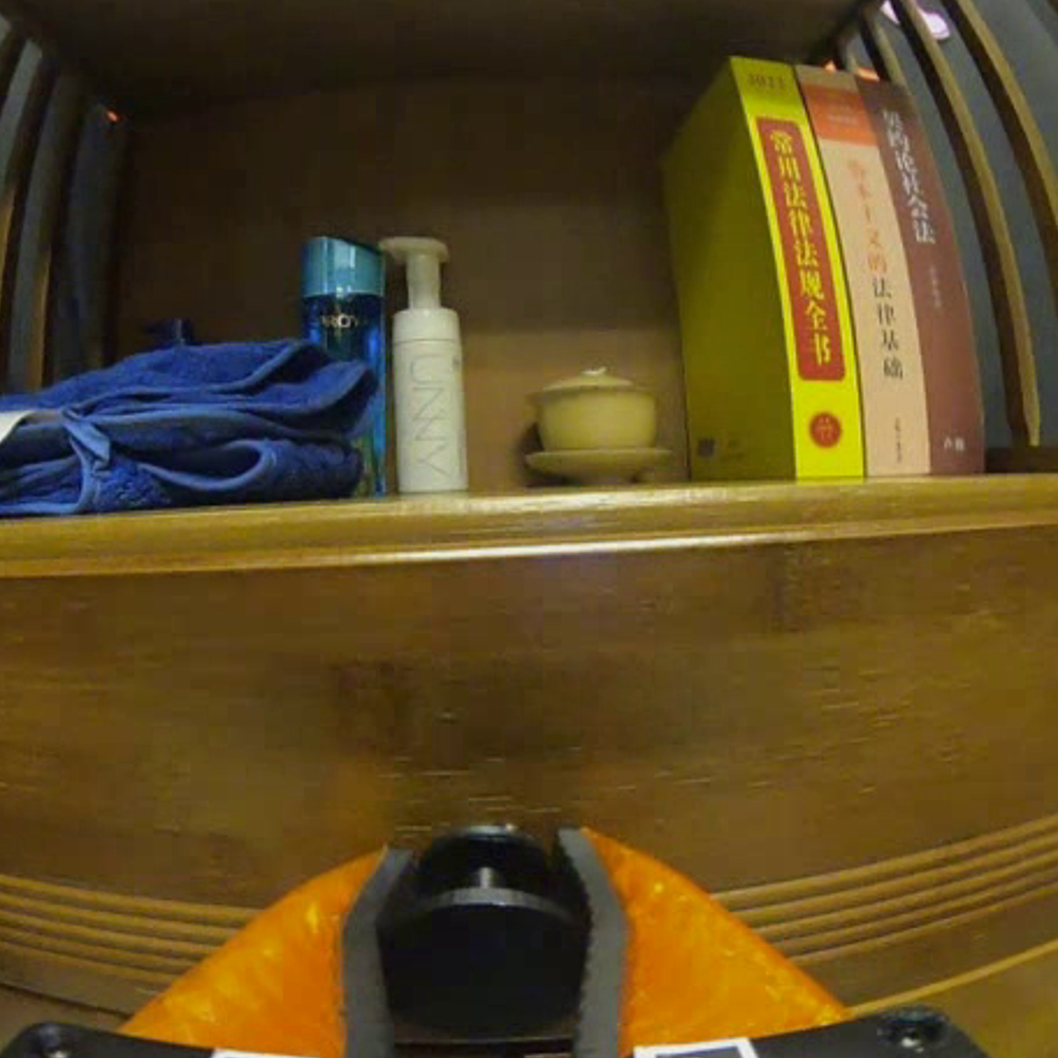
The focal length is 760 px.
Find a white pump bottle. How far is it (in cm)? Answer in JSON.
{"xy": [423, 339], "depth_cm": 46.8}
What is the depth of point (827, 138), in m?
0.332
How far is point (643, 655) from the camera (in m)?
0.147
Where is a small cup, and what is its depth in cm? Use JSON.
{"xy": [597, 409], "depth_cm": 43.7}
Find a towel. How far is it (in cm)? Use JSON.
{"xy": [216, 421], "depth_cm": 25.7}
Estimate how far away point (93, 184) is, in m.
0.451
